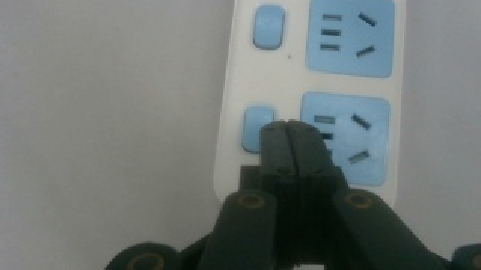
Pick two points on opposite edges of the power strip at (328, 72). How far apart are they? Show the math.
Physical size ≈ 7.0 cm
Endpoints: (226, 68), (401, 76)
Apparent size = √((401 − 226)² + (76 − 68)²) = 175 px
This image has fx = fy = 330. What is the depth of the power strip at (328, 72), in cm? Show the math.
Distance = focal length × physical size ÷ apparent size = 330 × 7.0 ÷ 175 = 13.2 cm
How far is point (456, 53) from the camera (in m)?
0.159
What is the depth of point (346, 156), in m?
0.126
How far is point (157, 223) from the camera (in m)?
0.153
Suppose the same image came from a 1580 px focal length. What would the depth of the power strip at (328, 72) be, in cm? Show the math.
Distance = focal length × physical size ÷ apparent size = 1580 × 7.0 ÷ 175 = 63.2 cm
